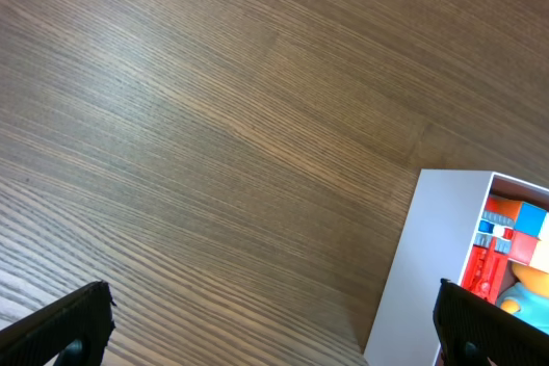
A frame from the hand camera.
For alignment with the toy @ (527,299), how should the TCP move across and up or down in its own frame? Roughly is fine.
right by 9 inches, down by 6 inches
With 10 inches more along my pointing direction, would I still be short of the toy @ (527,299)?
no
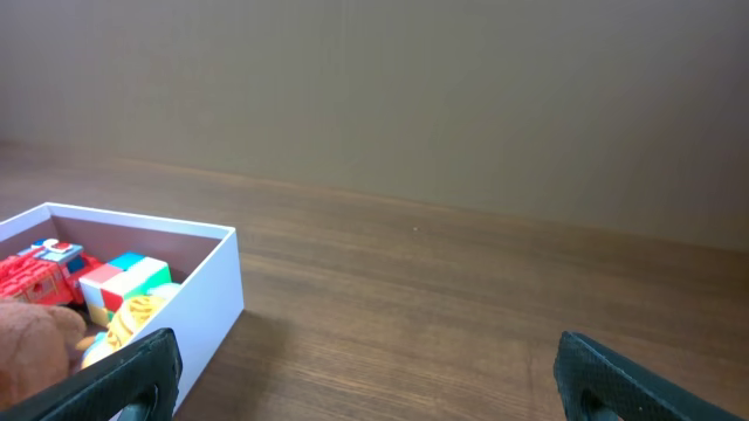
With 6 inches more along my pointing direction, would I still be short of the brown plush toy @ (42,329)?
no
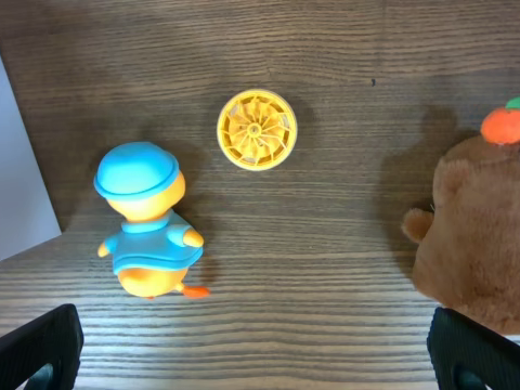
With 2 inches more along my pointing direction, would I still be short of the brown plush toy @ (510,267)?
yes
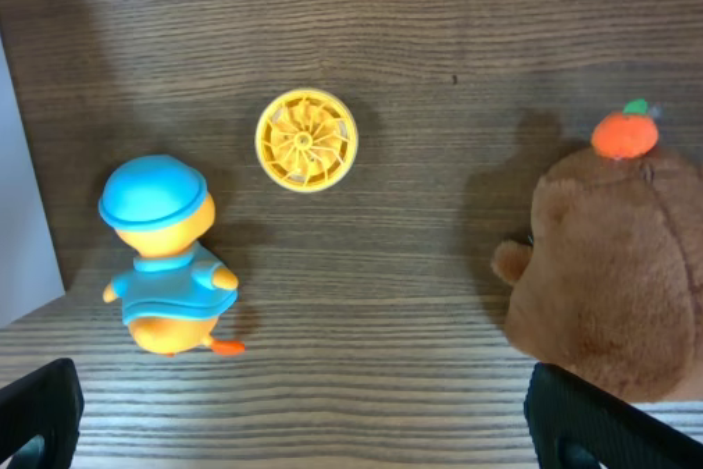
With 3.8 inches more along my pointing direction, would I still be short of the brown plush toy @ (631,306)?
no
